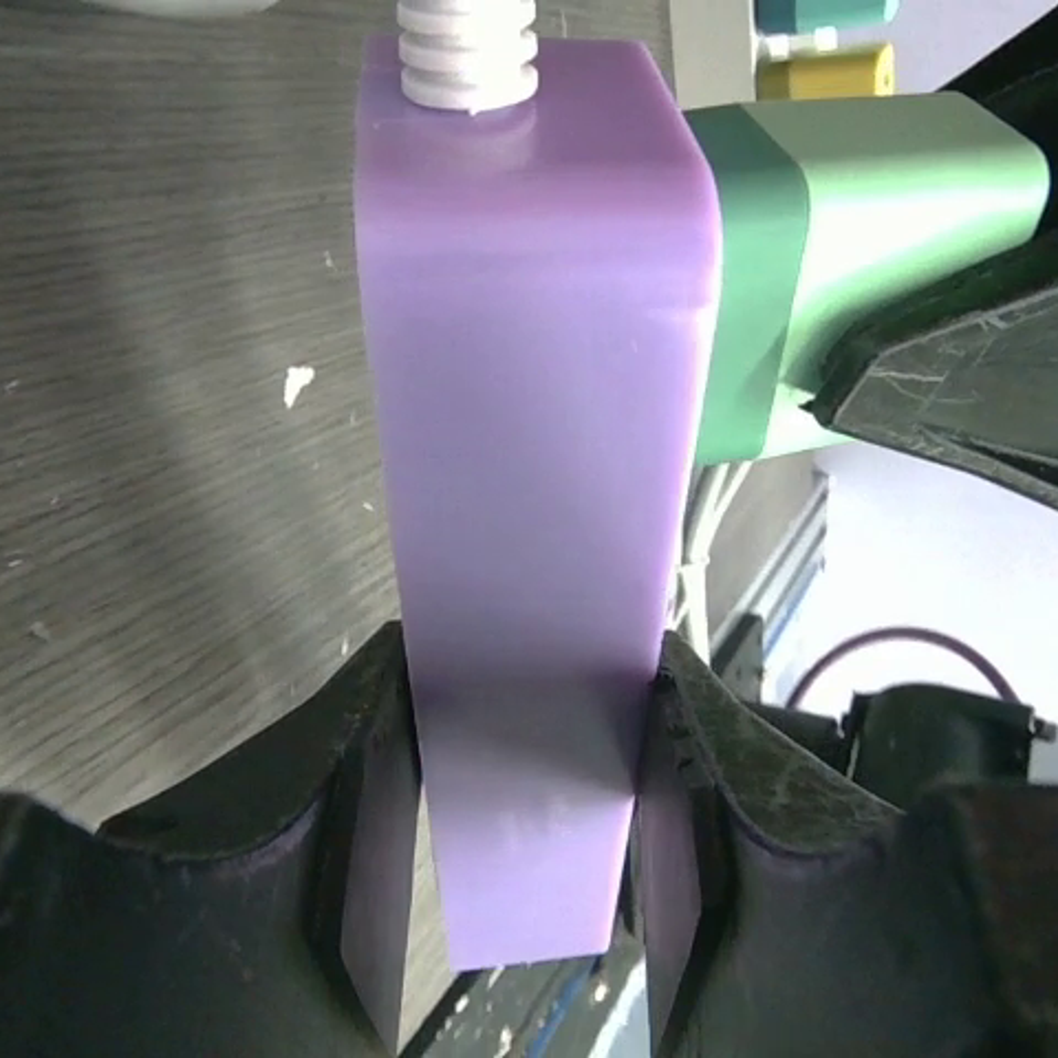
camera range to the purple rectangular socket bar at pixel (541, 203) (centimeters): 7.8
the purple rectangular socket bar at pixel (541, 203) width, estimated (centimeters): 3.0
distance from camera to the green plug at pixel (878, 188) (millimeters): 104
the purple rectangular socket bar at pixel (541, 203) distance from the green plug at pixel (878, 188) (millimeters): 46
